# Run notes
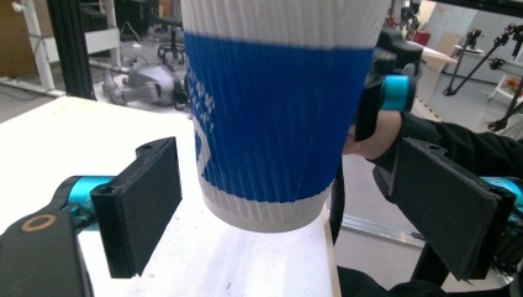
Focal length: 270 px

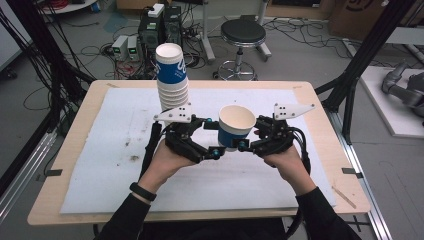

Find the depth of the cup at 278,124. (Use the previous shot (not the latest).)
That's 8.0 centimeters.
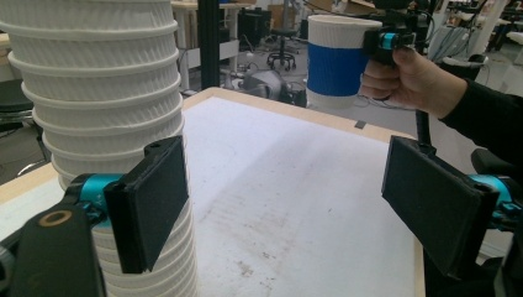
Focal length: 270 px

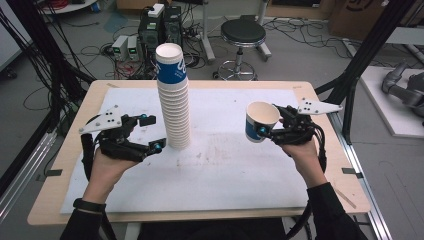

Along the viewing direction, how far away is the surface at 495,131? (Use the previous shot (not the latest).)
The depth is 37.3 centimeters.
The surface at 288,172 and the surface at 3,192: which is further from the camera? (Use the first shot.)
The surface at 3,192 is deeper.
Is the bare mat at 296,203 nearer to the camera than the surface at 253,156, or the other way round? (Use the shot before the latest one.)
The bare mat at 296,203, I think.
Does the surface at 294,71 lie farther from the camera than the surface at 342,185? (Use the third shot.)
yep
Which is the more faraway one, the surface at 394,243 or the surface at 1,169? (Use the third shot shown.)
The surface at 1,169 is further.
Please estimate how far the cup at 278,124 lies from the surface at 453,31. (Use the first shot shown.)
Roughly 381.0 centimeters.
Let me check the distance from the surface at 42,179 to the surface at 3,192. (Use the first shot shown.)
Straight line: 4.1 centimeters.
